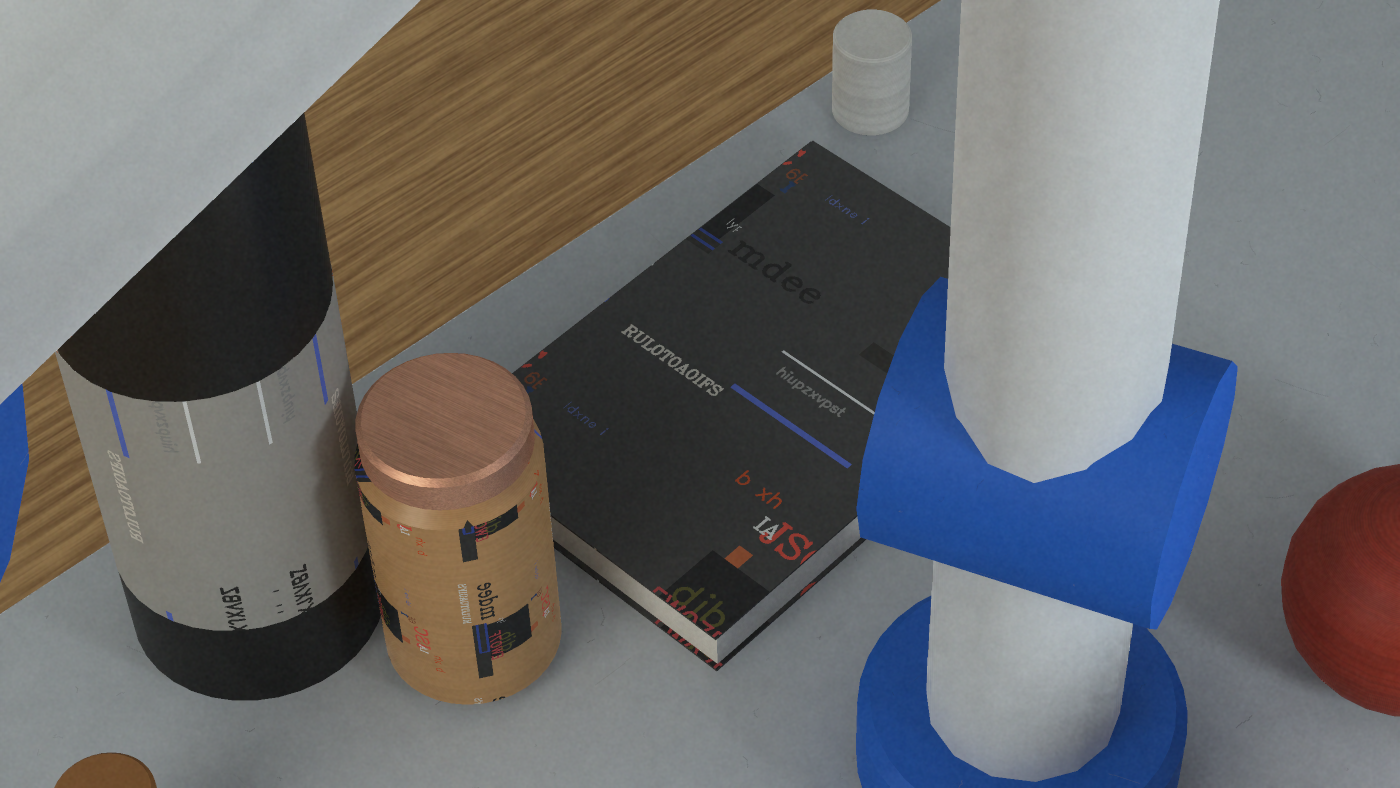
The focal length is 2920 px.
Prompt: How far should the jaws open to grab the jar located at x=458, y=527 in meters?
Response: 0.058 m

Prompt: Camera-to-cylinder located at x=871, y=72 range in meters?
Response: 1.131 m

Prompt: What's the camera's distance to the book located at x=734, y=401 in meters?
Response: 1.044 m

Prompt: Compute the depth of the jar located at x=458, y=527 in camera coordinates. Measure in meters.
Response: 0.905 m

